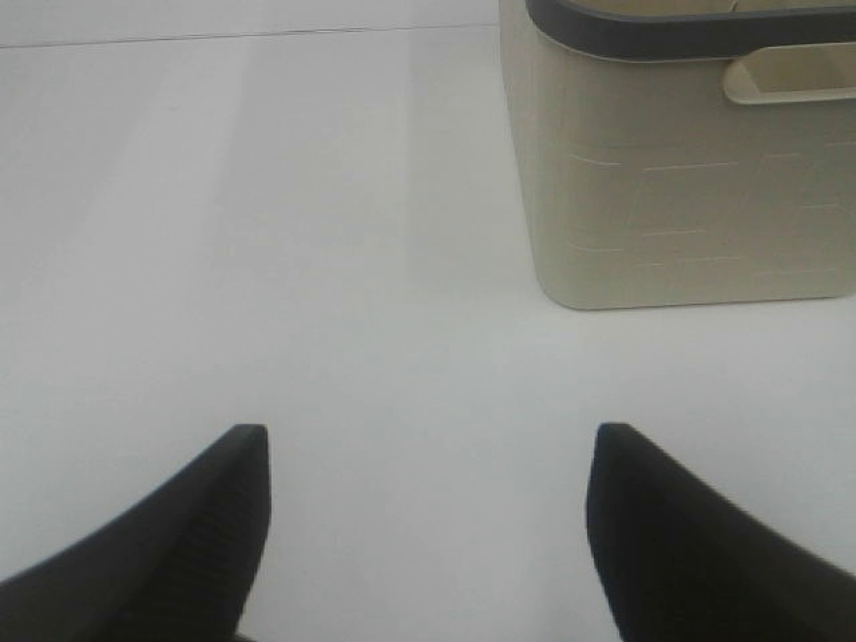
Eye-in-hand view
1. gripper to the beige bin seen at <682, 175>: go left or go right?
Right, that's it.
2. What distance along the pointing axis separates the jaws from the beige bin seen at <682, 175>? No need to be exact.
Something like 246 mm.
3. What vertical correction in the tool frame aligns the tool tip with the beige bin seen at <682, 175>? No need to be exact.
Estimate: 7 mm up.
